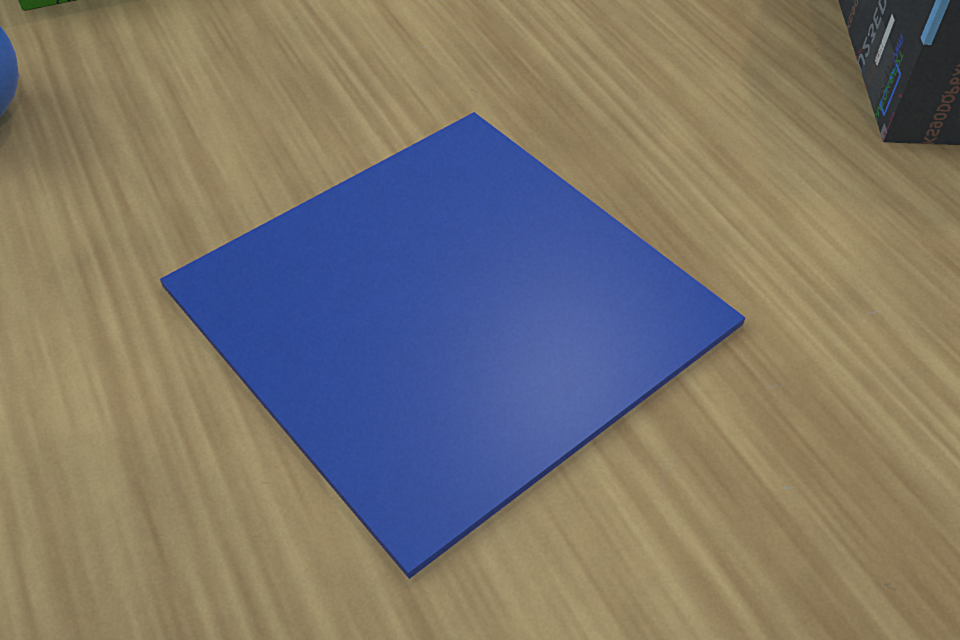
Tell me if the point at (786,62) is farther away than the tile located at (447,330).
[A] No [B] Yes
[B] Yes
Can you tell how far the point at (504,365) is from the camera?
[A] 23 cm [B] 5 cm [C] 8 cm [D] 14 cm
[A] 23 cm
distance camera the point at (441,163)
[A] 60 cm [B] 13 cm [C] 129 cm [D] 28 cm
[D] 28 cm
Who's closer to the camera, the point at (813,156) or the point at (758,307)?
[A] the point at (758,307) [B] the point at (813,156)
[A] the point at (758,307)
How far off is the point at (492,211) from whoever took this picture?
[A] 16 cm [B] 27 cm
[B] 27 cm
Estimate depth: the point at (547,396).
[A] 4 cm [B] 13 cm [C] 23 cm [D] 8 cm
[C] 23 cm
